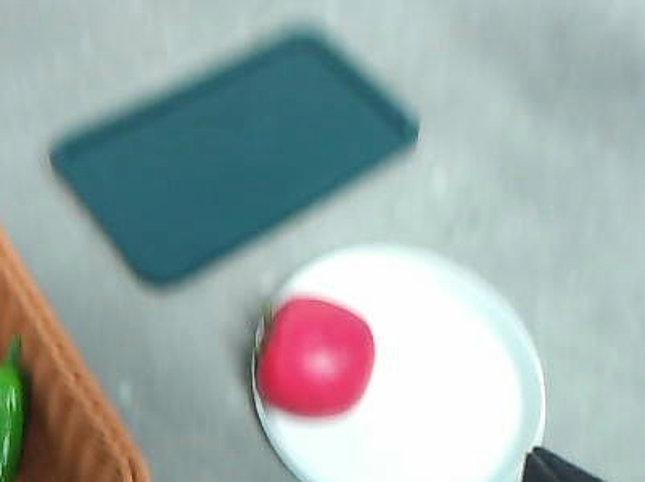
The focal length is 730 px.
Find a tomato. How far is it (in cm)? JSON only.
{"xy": [314, 367], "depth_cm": 42.0}
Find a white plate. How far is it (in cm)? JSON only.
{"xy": [428, 452], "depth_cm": 45.7}
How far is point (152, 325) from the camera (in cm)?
50.1
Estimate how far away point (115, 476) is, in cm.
38.4
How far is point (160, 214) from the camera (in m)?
0.547
